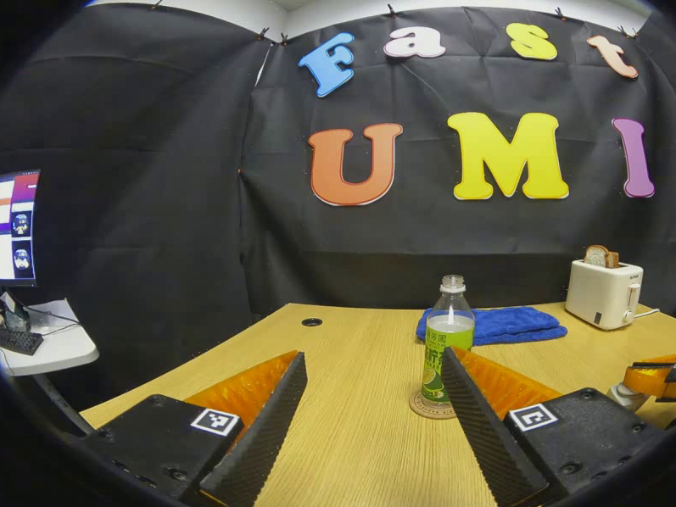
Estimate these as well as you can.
How far do you reckon the blue towel at pixel 505,324 is from the wooden table at pixel 353,441? -> Roughly 41.4 cm.
Please tell me the depth of the wooden table at pixel 353,441 as seen from the camera. -> Roughly 23.9 cm.
Judge whether the blue towel at pixel 505,324 lies more than 80 cm away from the camera. True or false? -> False.
Range to the round coaster at pixel 421,407? -> Roughly 28.6 cm.
